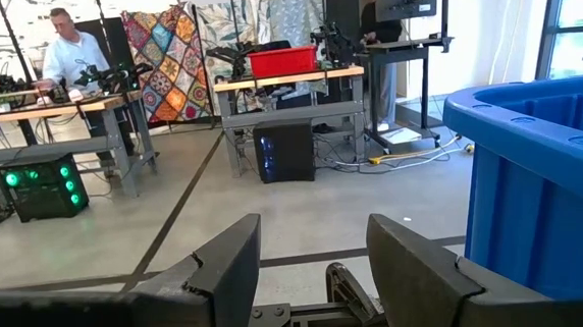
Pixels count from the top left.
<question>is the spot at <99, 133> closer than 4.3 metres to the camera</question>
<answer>Yep.</answer>
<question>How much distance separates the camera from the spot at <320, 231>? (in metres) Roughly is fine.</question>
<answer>2.0 metres.</answer>
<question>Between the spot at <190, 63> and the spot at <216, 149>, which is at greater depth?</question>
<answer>The spot at <190, 63>.</answer>
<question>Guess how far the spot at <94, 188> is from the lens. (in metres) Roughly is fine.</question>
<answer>2.9 metres.</answer>
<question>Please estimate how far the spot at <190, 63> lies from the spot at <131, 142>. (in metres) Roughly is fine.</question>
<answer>2.1 metres.</answer>
